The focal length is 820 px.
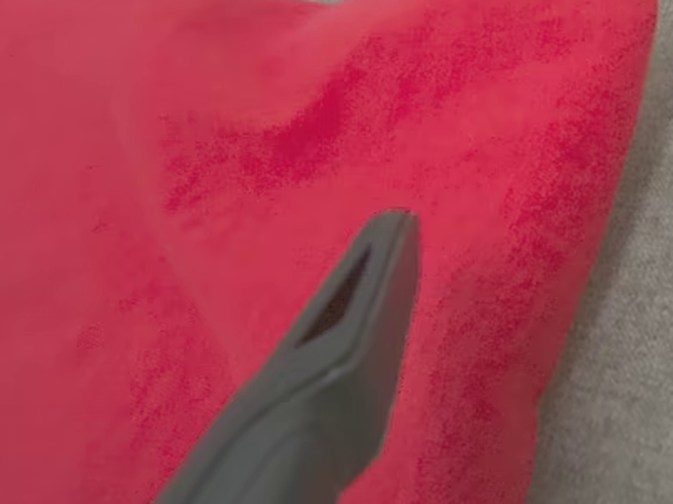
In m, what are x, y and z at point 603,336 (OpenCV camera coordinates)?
(0.041, 0.014, 0.126)

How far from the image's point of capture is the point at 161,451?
154mm

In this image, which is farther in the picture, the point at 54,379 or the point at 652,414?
the point at 54,379

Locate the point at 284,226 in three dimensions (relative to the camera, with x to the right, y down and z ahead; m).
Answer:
(-0.008, -0.005, 0.151)

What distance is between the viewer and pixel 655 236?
0.129 meters

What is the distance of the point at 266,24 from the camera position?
184 millimetres

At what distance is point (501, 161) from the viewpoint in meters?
0.132

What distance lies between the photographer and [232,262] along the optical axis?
0.153 meters

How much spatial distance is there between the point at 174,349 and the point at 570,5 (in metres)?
0.091

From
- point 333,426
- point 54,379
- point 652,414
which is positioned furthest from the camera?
point 54,379

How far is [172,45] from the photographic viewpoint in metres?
0.183

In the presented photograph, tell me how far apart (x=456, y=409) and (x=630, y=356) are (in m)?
0.028

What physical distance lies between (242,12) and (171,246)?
0.187 ft

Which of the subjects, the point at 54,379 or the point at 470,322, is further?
the point at 54,379

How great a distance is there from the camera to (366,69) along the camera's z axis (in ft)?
0.495

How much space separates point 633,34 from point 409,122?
0.138 ft

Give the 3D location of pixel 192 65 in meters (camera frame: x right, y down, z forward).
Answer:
(-0.027, -0.037, 0.177)

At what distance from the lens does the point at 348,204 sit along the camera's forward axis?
0.146 m

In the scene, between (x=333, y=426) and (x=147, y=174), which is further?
(x=147, y=174)

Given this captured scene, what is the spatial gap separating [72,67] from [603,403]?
14.4cm

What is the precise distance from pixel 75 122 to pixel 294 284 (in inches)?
3.12

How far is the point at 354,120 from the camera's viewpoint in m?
0.153

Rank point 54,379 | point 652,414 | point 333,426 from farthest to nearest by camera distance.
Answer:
point 54,379 → point 652,414 → point 333,426
